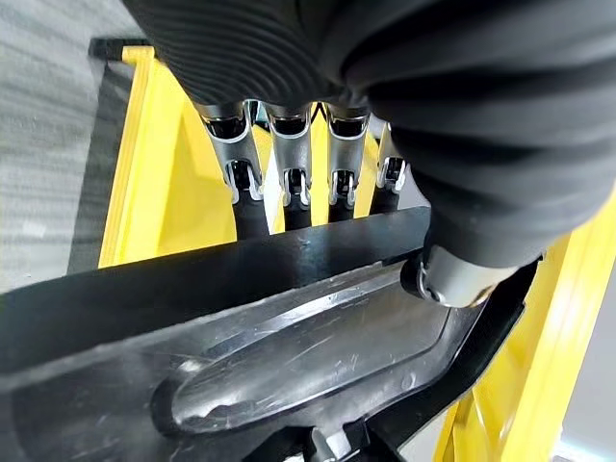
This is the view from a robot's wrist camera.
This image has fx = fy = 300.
1. Who is nearer to the camera, the surface at column 197, row 349 or the surface at column 316, row 320? Use a full sentence.
Checking the surface at column 197, row 349 against the surface at column 316, row 320, the one with less depth is the surface at column 197, row 349.
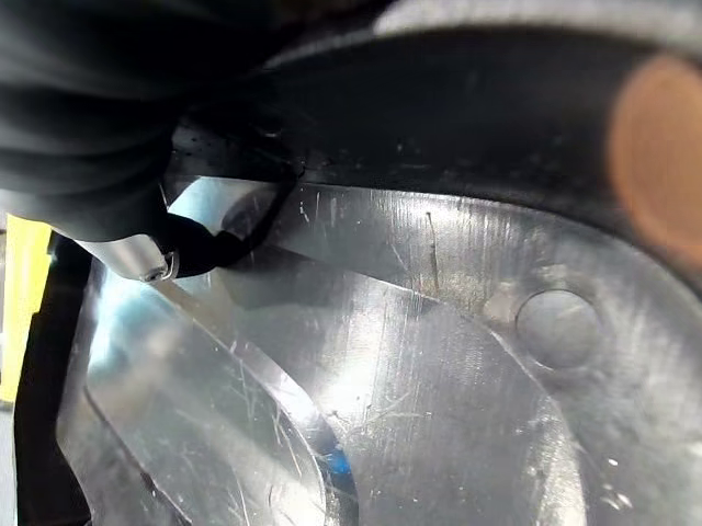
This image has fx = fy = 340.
2. Who is nearer to the camera, the surface at column 658, row 468 or the surface at column 331, row 407? Use a full sentence.
Checking the surface at column 658, row 468 against the surface at column 331, row 407, the one with less depth is the surface at column 658, row 468.
